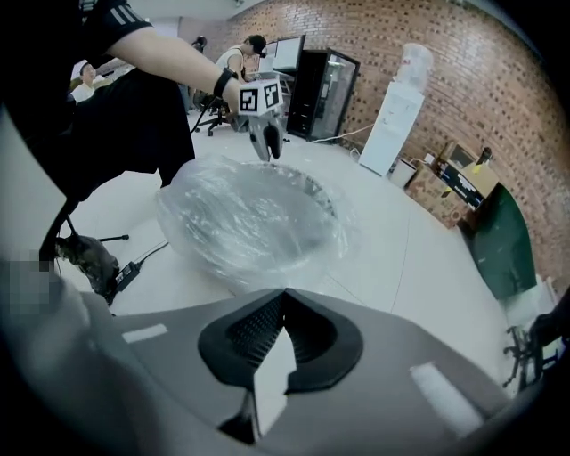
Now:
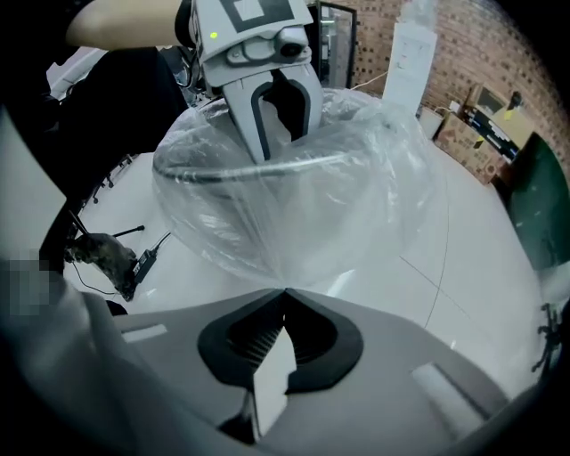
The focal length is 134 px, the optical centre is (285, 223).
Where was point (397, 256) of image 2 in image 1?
[351, 295]
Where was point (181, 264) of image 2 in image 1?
[165, 282]
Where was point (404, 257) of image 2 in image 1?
[357, 296]
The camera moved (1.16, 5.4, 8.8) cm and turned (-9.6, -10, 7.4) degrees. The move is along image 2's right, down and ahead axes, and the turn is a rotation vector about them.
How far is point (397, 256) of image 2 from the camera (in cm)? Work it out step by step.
Match in image 1: (351, 295)
Lens distortion: too large to triangulate
Estimated depth ~ 30.6 cm
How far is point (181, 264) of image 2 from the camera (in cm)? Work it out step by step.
Match in image 1: (165, 282)
Lens distortion: too large to triangulate
Estimated depth ~ 34.2 cm
